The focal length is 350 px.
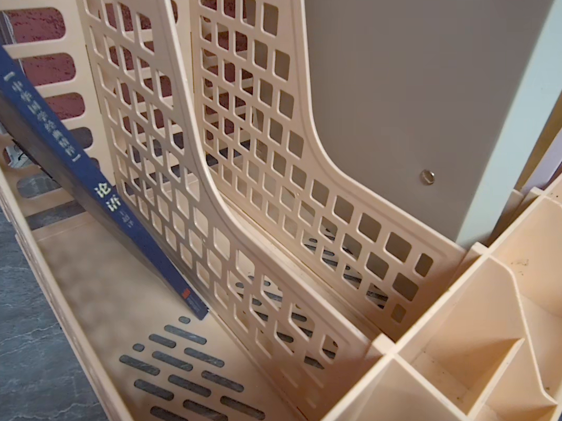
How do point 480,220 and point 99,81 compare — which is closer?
point 480,220

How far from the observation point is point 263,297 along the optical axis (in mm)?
177

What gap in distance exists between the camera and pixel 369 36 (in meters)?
0.184

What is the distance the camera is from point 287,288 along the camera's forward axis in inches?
6.17

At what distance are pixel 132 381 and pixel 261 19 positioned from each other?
0.217 meters

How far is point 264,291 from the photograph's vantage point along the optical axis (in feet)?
0.583

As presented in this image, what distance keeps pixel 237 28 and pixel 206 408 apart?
0.226 m

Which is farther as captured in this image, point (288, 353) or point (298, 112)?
point (298, 112)

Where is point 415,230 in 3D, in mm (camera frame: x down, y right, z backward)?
(11, 72, -193)

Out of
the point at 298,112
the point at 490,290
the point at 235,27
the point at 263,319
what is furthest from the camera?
the point at 235,27

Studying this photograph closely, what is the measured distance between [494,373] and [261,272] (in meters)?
0.112

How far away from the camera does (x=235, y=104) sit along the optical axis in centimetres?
28.4

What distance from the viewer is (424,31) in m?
0.159

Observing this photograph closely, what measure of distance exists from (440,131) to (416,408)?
11.4cm

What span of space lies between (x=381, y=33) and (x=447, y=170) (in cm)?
6.8

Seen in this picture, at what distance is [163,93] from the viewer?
20.2cm

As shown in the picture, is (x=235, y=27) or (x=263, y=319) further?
(x=235, y=27)

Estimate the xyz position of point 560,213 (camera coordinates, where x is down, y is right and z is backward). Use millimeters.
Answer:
(2, 161, -212)

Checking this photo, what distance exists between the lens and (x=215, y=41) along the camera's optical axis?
0.887ft

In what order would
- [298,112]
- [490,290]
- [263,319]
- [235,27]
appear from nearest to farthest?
1. [490,290]
2. [263,319]
3. [298,112]
4. [235,27]

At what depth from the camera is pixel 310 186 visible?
0.795 ft

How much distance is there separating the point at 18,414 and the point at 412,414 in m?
0.197

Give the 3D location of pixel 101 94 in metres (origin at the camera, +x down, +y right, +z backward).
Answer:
(-0.075, -0.126, -0.250)
